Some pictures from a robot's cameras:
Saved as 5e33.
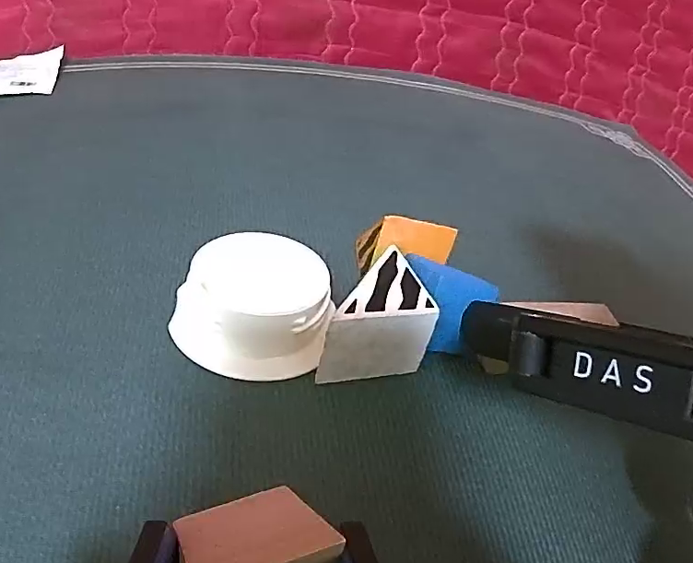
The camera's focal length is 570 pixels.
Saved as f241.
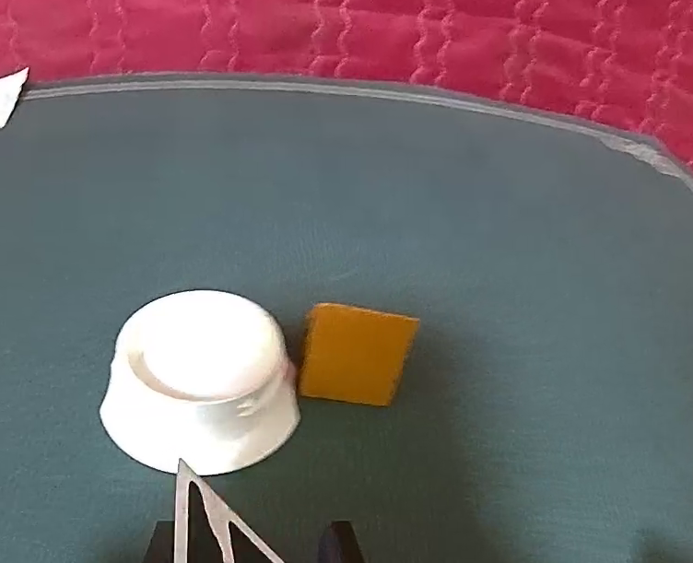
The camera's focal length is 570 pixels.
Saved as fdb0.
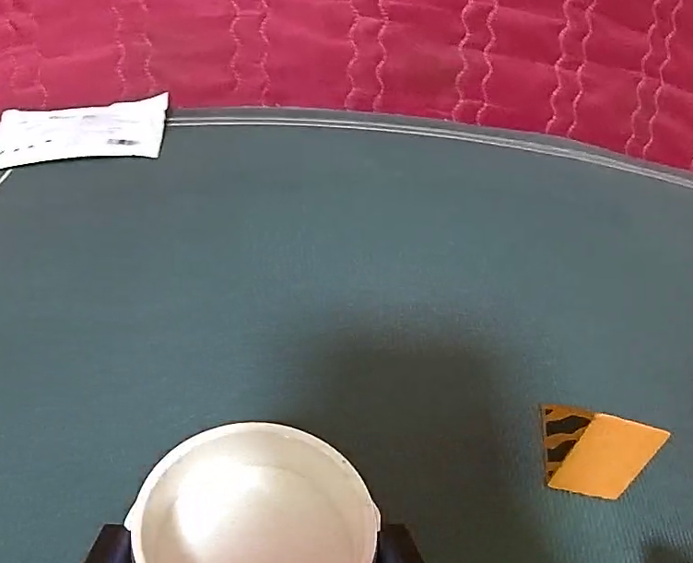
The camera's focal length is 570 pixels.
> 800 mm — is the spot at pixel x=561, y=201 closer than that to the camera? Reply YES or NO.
YES
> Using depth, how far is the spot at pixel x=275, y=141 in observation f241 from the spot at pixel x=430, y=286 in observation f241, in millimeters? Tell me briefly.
About 160 mm, straight-line.
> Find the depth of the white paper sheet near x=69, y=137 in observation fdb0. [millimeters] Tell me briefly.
383 mm or so.
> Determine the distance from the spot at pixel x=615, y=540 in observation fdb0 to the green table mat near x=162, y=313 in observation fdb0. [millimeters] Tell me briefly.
approx 204 mm
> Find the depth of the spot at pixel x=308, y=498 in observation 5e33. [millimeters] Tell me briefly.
About 157 mm.
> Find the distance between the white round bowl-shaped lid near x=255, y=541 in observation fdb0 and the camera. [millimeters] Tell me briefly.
About 103 mm from the camera.
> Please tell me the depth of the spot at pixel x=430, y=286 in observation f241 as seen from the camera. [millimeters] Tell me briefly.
That's 252 mm.
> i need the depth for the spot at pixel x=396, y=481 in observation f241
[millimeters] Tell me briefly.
That's 166 mm.
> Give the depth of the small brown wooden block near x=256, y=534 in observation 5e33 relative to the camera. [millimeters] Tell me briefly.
105 mm, roughly.
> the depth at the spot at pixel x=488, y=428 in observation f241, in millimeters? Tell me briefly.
Roughly 190 mm from the viewpoint.
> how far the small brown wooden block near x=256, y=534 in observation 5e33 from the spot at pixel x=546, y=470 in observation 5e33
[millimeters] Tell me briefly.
They're about 120 mm apart.
